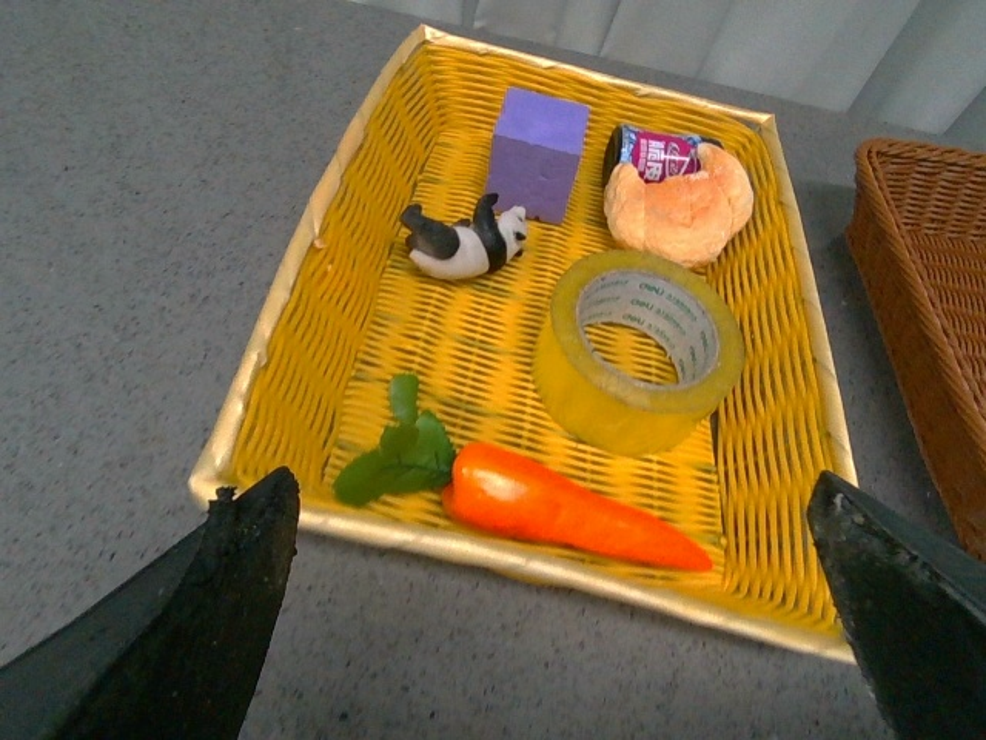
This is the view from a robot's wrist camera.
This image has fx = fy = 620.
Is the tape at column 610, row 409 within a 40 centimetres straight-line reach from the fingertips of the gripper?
yes
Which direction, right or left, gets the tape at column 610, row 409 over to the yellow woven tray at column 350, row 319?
left
